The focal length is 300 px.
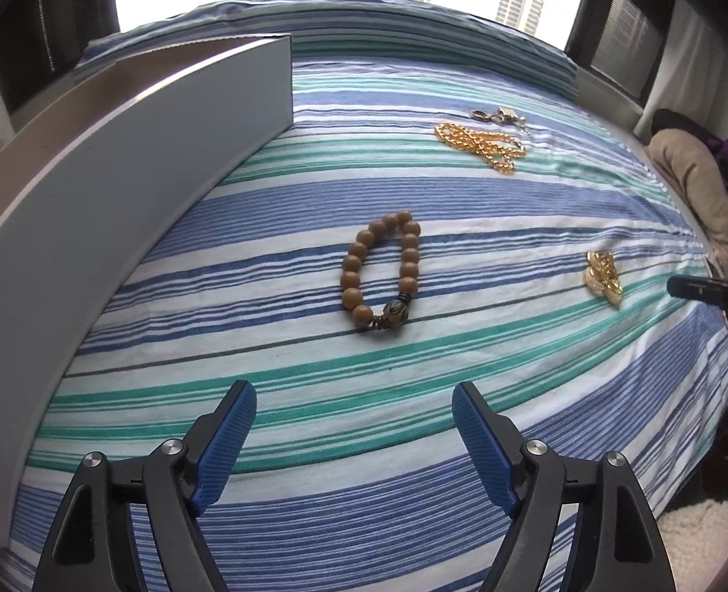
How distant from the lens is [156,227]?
16.6cm

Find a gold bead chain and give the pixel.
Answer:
(483, 143)

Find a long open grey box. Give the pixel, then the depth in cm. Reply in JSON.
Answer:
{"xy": [109, 185], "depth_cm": 11.5}

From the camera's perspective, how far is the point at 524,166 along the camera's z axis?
0.28m

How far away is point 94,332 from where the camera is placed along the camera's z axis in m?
0.13

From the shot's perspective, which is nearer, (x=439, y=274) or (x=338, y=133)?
(x=439, y=274)

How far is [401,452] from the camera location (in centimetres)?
12.6

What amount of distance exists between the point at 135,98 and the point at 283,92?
145 millimetres

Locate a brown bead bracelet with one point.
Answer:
[381,273]

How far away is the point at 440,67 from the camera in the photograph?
17.76 inches

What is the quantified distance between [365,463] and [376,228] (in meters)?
0.13

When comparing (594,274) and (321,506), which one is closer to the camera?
(321,506)

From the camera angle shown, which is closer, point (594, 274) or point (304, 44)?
point (594, 274)

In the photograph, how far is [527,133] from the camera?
33.1cm

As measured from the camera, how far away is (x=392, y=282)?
176mm

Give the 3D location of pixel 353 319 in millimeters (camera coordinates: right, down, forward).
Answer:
(-5, 12, 157)

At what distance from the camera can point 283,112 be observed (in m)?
0.24

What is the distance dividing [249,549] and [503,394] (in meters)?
0.15

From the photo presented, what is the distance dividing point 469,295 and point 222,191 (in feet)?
0.63

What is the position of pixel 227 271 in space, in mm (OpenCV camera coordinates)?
(-81, -15, 168)
